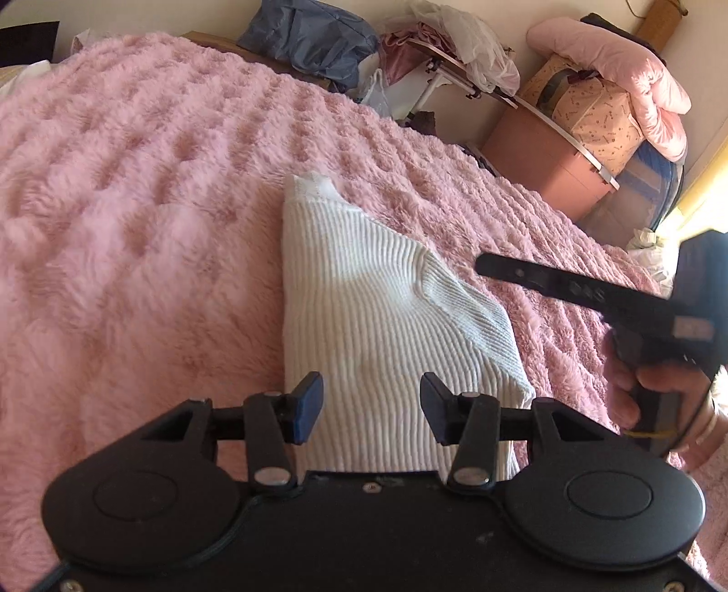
which nearer the pink fluffy blanket at pixel <137, 255> or the brown storage box at pixel <542, 155> ... The pink fluffy blanket
distance from the brown storage box at pixel <542, 155> to the pink fluffy blanket at pixel <137, 255> ... 56.1 inches
the folding table at pixel <460, 68> distance from viewpoint ... 41.6 inches
distance camera to the spot at <99, 294> ... 6.3 inches
